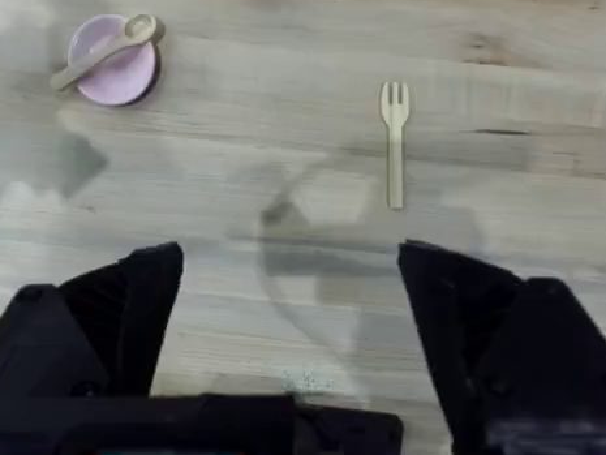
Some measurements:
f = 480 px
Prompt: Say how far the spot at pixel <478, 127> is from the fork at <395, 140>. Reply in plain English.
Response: The segment joining the spot at pixel <478, 127> and the fork at <395, 140> has a length of 3 inches.

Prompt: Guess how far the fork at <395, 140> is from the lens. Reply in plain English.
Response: The fork at <395, 140> sits 17 inches from the camera.

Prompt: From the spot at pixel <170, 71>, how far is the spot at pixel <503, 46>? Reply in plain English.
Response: The segment joining the spot at pixel <170, 71> and the spot at pixel <503, 46> has a length of 12 inches.

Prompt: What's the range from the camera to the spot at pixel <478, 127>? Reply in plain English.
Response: The camera's distance to the spot at pixel <478, 127> comes out to 17 inches.

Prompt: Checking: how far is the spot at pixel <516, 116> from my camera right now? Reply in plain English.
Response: The depth of the spot at pixel <516, 116> is 17 inches.

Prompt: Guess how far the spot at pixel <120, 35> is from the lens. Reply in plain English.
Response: The z-distance from the camera to the spot at pixel <120, 35> is 16 inches.

